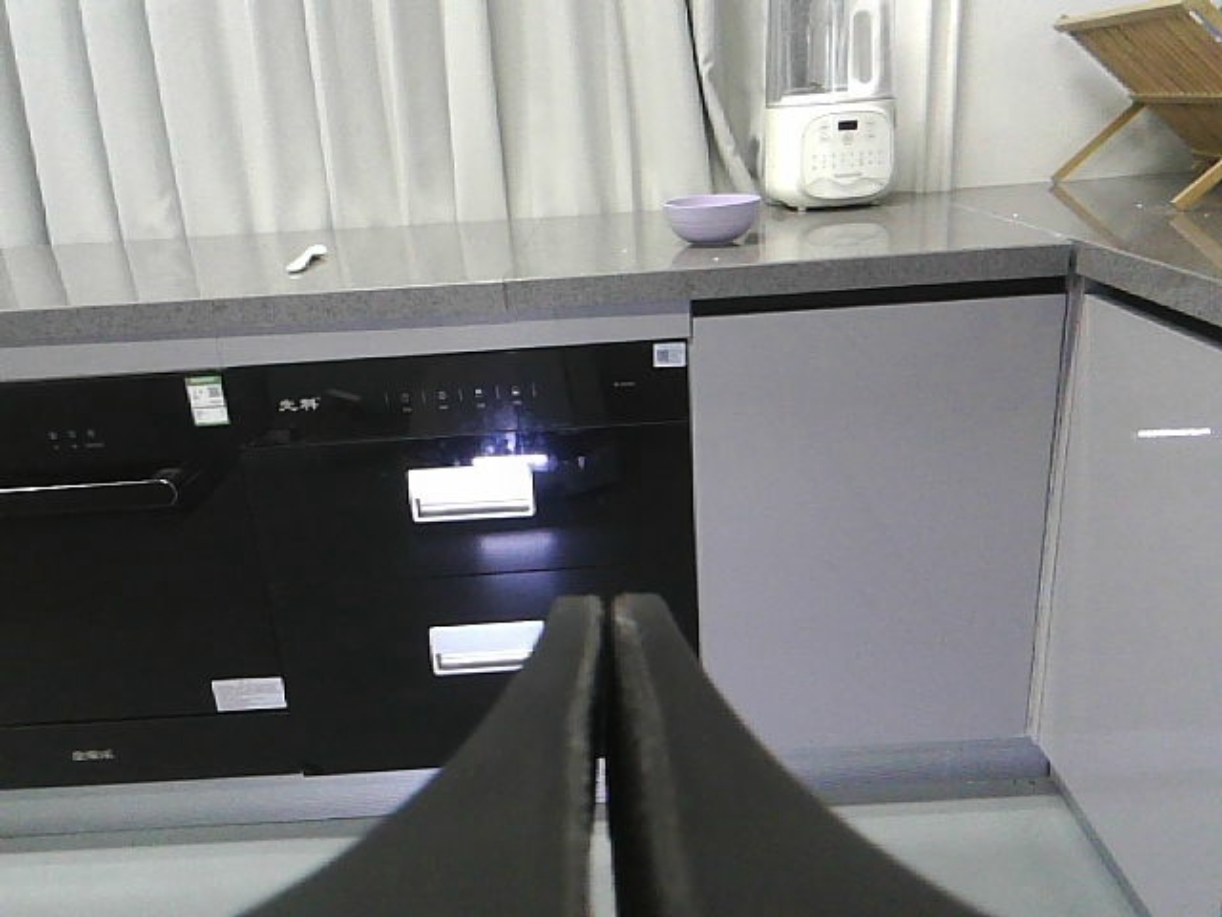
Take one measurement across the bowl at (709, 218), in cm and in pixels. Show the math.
Real span ≈ 11.4 cm
Edge pixels: (669, 218), (755, 218)
Span in pixels = 755 − 669 = 86 px
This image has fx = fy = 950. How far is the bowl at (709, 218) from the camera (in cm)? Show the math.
Distance = focal length × real span / span in pixels = 950 × 11.4 / 86 = 125.9 cm
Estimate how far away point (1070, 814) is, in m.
1.39
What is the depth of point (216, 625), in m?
1.31
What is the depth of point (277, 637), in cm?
131.7
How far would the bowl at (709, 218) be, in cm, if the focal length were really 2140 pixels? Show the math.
Distance = focal length × real span / span in pixels = 2140 × 11.4 / 86 = 283.7 cm
